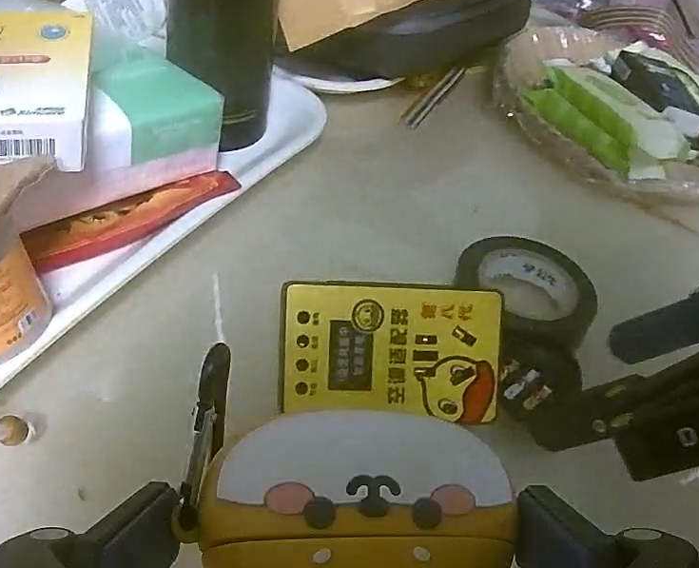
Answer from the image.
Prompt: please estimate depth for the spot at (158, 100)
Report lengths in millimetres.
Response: Somewhere near 344 millimetres.

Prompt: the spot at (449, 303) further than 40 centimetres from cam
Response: nope

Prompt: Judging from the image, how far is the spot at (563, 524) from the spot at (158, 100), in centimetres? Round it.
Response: About 30 centimetres apart.

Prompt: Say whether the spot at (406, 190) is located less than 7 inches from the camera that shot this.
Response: nope

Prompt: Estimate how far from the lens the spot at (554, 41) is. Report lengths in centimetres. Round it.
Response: It's roughly 57 centimetres from the lens.

